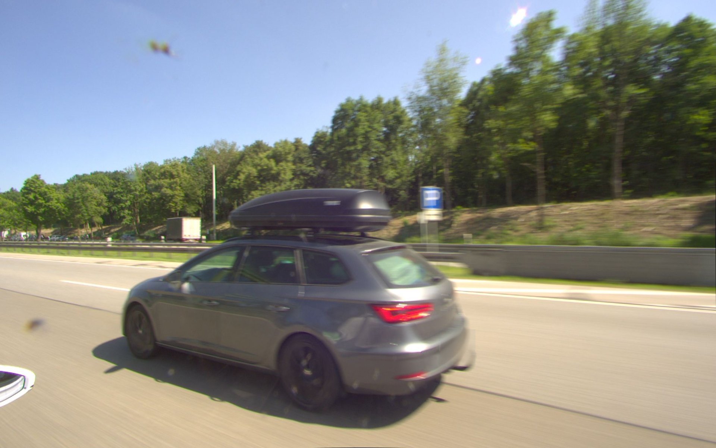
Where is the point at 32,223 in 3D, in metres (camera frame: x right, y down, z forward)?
(-57.72, -1.24, 64.86)

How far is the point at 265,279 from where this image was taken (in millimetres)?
3473

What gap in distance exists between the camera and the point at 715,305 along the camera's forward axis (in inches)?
290

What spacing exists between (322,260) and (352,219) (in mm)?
434

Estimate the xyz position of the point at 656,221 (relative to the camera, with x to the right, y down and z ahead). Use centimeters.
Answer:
(1797, -52, 2205)

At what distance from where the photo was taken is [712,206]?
21.0 metres

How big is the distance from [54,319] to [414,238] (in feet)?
22.3

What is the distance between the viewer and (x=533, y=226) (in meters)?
28.1

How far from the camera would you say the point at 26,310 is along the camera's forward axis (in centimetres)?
706

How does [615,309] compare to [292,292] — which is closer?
[292,292]

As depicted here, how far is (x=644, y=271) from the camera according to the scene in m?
9.82

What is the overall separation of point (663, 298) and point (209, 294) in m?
9.45

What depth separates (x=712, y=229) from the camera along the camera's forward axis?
63.8ft

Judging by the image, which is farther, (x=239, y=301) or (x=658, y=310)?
(x=658, y=310)

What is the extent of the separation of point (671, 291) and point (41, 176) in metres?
76.6

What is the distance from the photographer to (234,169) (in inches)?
2822

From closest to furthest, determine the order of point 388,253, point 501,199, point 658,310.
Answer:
1. point 388,253
2. point 658,310
3. point 501,199

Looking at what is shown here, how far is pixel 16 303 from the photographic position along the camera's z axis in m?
7.82

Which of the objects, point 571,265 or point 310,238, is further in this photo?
point 571,265

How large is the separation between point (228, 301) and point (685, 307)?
27.9 feet

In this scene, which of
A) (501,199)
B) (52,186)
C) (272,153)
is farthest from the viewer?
(52,186)

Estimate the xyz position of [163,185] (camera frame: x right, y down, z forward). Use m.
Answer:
(-37.42, -8.37, 70.35)

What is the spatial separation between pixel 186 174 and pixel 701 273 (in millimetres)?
78630
